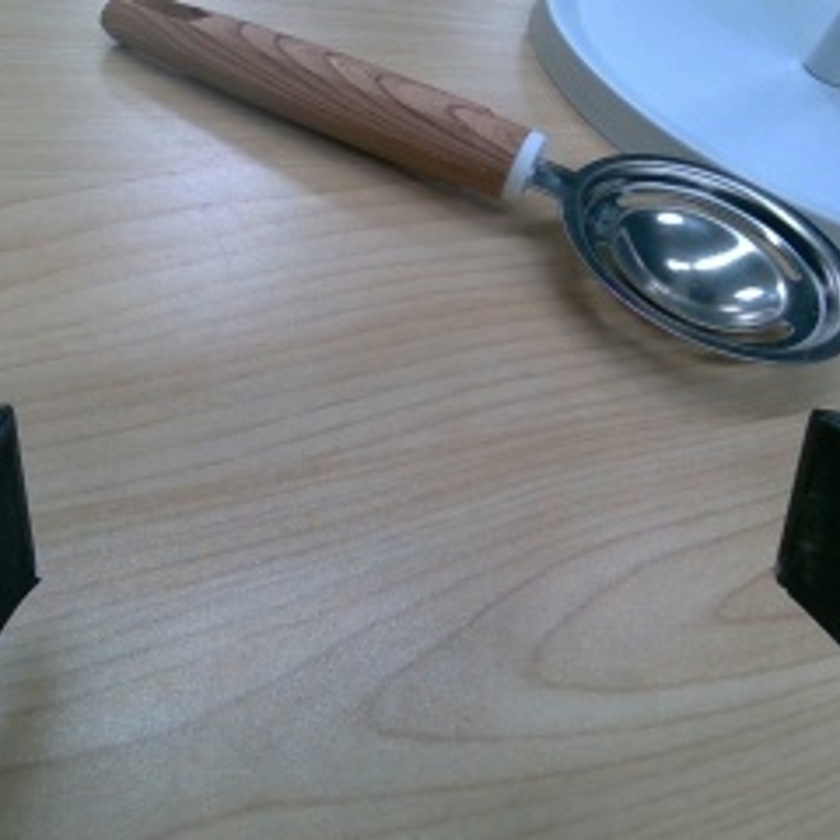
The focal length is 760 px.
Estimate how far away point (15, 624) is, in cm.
10.9
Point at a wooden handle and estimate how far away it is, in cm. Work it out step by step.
Position in the image: (411, 124)
Endpoints: (303, 125), (332, 50)
Span in pixels = sqrt((332 - 303)^2 + (125 - 50)^2) = 80 px
Physical span ≈ 2.0 cm
Distance from the camera = focal length * physical span / span in pixels = 760 * 2.0 / 80 = 19.0 cm
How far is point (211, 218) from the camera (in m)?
0.172
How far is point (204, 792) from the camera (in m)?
0.101
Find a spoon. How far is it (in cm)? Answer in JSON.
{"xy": [715, 260], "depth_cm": 18.0}
